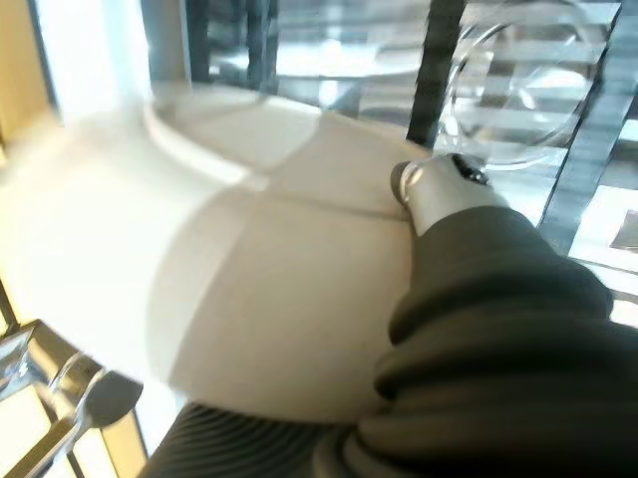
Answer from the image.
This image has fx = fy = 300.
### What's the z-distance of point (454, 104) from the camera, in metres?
approx. 0.17 metres

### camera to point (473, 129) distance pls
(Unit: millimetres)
approx. 170 millimetres

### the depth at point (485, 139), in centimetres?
approx. 17 centimetres

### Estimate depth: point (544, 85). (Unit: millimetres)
approx. 150 millimetres

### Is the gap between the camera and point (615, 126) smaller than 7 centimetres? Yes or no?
no

